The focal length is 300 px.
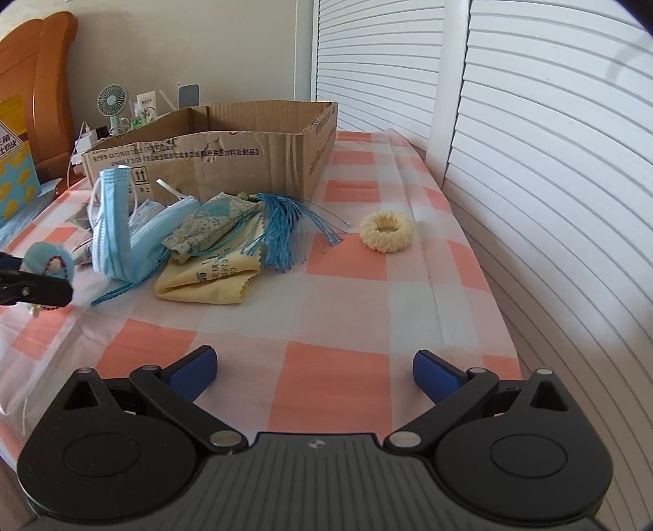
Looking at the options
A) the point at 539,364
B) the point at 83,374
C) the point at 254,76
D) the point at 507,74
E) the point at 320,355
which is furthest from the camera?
the point at 254,76

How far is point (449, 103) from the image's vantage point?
1.110ft

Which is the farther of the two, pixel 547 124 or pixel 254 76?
pixel 254 76

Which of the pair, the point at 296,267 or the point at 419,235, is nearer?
the point at 296,267

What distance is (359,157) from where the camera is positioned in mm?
397

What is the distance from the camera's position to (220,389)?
0.460 ft

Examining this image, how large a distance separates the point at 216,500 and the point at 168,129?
1.623ft

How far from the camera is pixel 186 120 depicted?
0.427 metres

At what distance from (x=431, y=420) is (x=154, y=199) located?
30.9 cm

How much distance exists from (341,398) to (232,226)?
0.153m

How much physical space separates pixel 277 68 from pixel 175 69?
0.363 metres

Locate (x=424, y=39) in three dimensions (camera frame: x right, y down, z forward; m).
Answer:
(0.183, -0.414, 0.373)

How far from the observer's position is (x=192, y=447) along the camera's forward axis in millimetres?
51

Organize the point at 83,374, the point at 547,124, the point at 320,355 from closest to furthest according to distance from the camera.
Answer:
the point at 83,374 < the point at 320,355 < the point at 547,124

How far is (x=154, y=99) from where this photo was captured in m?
0.630

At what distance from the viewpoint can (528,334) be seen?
302 millimetres

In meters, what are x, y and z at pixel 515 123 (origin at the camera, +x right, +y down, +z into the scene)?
(0.221, -0.176, 0.252)

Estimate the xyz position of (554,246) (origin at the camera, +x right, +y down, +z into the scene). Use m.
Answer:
(0.250, -0.038, 0.247)

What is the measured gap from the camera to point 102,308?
18.0 centimetres

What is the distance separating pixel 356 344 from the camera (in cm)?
16.4

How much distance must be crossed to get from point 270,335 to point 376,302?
0.069 metres

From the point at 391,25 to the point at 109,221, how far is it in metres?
0.614

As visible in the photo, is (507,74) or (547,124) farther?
(507,74)
